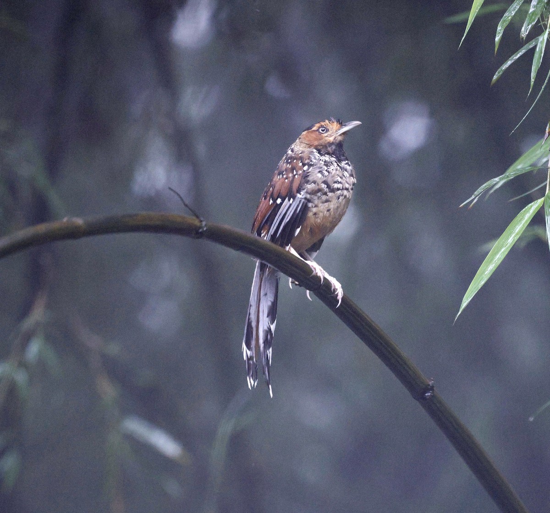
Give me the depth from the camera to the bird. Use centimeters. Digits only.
76.4

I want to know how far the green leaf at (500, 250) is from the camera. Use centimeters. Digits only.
62.5

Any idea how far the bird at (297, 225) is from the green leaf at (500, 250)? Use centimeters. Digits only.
21.1

